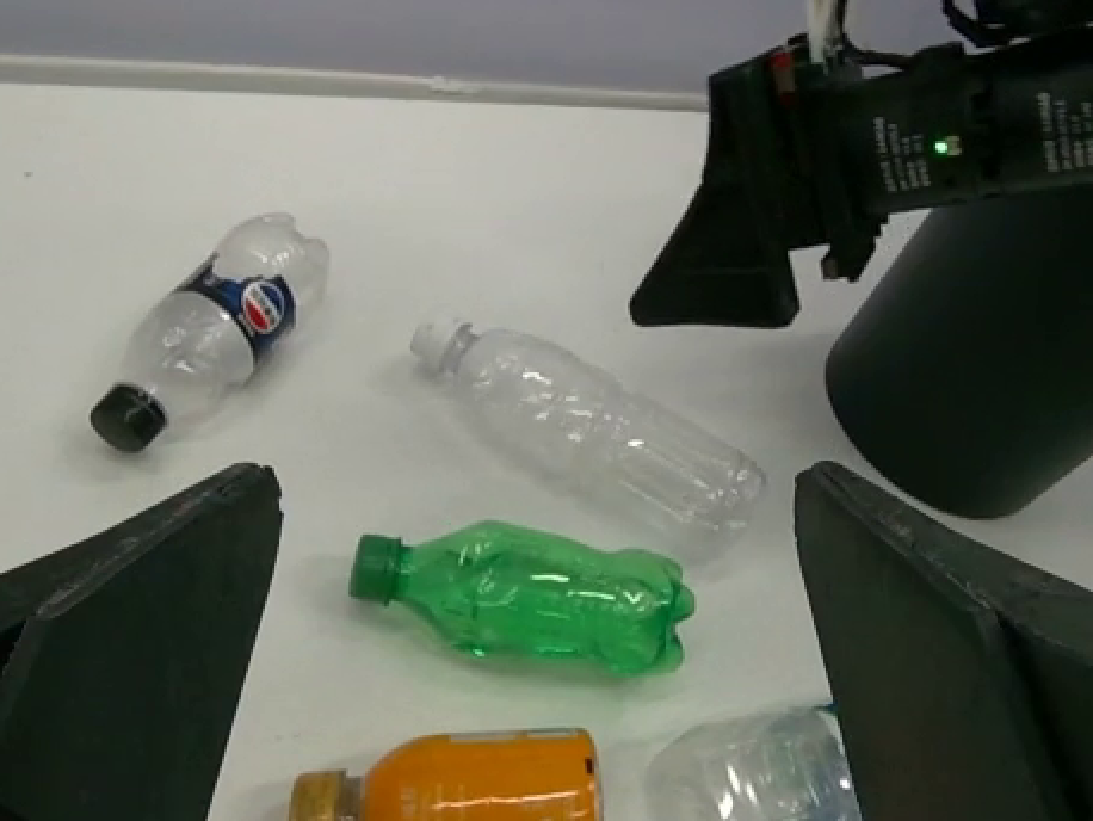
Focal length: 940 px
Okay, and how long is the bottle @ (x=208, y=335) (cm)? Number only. 15.0
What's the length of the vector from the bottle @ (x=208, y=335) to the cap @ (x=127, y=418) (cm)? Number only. 5.6
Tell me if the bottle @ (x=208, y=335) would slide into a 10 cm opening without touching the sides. Yes.
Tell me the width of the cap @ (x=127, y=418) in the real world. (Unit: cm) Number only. 2.9
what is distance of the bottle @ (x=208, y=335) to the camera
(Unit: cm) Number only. 45.9
